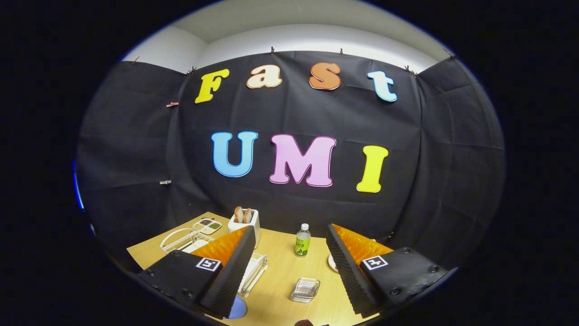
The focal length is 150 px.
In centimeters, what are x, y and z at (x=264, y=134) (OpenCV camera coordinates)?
(-16.3, -22.5, 80.7)

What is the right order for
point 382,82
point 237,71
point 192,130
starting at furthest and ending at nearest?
1. point 192,130
2. point 237,71
3. point 382,82

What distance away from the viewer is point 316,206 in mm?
821

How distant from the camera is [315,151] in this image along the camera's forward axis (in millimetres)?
786

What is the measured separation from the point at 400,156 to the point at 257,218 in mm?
909

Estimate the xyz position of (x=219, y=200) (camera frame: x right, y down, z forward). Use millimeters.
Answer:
(-513, 247, 910)

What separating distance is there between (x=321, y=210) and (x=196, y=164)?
908 mm

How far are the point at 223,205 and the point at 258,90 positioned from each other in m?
0.890

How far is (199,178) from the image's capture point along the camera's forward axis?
904 mm

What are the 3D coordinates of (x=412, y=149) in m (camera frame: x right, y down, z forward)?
(0.758, -0.145, 0.716)

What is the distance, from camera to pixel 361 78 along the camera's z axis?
697 millimetres

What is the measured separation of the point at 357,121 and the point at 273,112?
479 mm

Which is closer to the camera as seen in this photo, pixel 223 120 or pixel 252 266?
pixel 252 266

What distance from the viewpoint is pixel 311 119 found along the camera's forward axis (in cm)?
77.0

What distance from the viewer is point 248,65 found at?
2.503 feet

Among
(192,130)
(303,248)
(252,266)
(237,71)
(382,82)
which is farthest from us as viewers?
(192,130)

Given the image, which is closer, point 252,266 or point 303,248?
point 252,266

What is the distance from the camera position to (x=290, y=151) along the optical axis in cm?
80.1

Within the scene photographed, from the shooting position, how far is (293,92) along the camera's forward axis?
2.486 feet

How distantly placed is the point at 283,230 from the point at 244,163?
533 mm

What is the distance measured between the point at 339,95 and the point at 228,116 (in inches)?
27.07

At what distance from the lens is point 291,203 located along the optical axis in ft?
2.751

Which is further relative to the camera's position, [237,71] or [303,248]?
[237,71]
